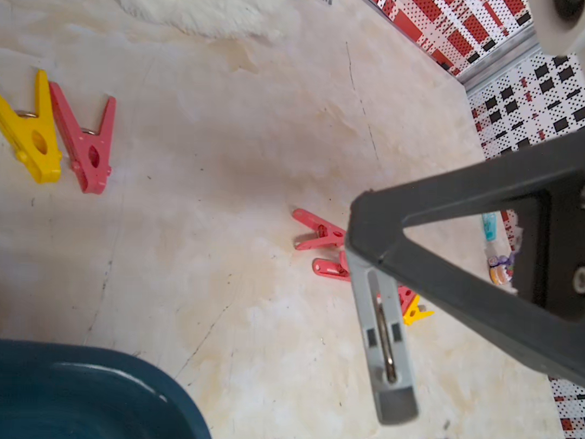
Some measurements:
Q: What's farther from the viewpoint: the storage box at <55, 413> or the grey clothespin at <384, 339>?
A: storage box
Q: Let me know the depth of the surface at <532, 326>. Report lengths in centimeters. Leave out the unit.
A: 7.4
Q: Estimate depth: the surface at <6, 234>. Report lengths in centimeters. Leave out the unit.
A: 18.8
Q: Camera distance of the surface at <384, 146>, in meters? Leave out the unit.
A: 0.422
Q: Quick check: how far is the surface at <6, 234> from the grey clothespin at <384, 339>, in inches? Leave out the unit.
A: 7.0
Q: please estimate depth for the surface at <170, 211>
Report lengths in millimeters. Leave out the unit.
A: 237
